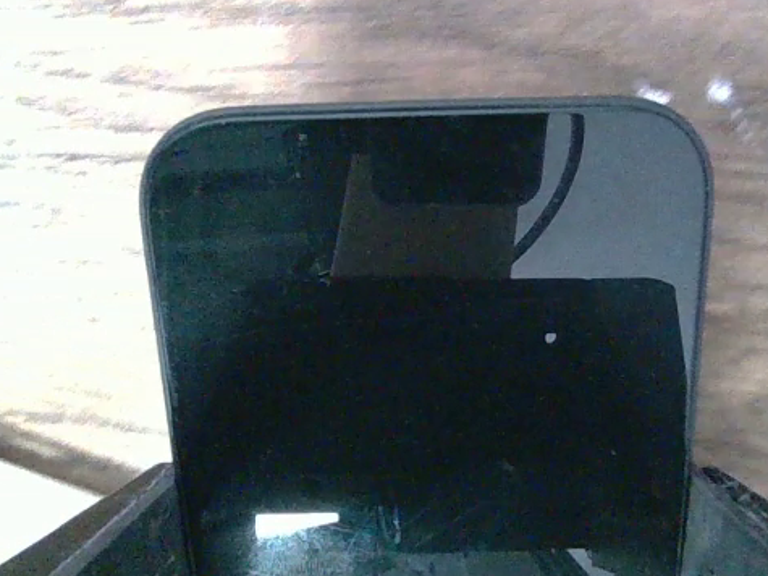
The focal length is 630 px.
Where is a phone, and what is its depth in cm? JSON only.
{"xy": [427, 309], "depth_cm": 8.3}
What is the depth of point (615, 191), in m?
0.081
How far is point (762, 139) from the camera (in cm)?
8.4
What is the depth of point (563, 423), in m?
0.085
